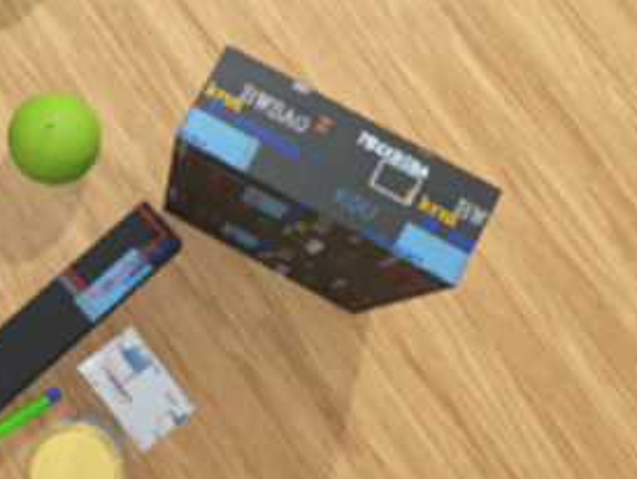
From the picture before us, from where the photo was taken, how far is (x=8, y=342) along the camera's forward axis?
581 millimetres

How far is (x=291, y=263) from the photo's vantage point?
0.610m

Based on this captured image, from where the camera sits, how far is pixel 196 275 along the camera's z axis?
657 mm

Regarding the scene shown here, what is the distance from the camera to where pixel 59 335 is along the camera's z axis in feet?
1.929

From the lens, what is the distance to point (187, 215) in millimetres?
629

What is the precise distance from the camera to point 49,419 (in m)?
0.624

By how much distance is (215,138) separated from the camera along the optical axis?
1.495 feet

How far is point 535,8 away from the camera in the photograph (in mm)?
734

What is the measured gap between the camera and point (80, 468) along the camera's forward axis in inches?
19.55
